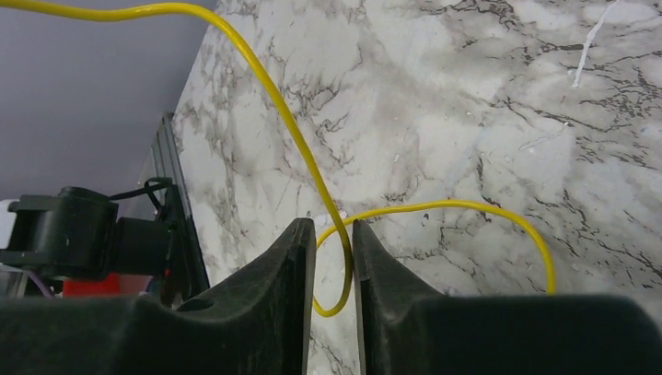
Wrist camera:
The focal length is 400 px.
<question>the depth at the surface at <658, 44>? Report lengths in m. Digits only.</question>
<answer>0.125</answer>
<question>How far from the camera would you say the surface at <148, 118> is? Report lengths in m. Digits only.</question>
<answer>0.673</answer>
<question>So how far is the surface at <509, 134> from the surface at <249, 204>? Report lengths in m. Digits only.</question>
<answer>0.239</answer>
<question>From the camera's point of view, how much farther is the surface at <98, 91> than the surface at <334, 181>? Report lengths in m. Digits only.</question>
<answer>0.365</answer>
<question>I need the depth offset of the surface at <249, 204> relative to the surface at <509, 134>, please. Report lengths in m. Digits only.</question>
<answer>0.187</answer>
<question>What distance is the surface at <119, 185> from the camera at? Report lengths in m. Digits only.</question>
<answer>0.719</answer>
